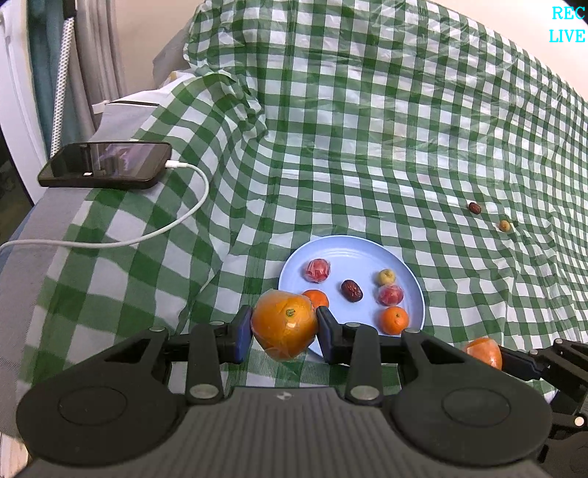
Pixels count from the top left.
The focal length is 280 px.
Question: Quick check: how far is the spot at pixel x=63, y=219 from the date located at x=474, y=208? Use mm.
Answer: 704 millimeters

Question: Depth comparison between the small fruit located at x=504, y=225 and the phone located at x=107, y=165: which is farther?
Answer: The small fruit

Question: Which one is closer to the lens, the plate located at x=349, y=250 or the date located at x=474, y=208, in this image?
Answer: The plate

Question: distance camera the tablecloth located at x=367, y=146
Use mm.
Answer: 570 millimeters

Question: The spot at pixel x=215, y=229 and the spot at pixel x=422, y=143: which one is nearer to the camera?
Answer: The spot at pixel x=215, y=229

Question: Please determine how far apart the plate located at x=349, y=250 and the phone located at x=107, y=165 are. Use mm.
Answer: 341 millimeters

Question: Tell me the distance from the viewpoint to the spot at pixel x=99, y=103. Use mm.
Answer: 526 millimeters

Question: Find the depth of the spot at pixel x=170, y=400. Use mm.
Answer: 53 millimeters

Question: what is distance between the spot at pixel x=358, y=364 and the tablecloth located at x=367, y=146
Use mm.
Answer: 583 millimeters

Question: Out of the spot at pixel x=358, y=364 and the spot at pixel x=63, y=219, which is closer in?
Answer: The spot at pixel x=358, y=364

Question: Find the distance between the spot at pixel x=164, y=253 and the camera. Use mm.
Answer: 236 millimeters

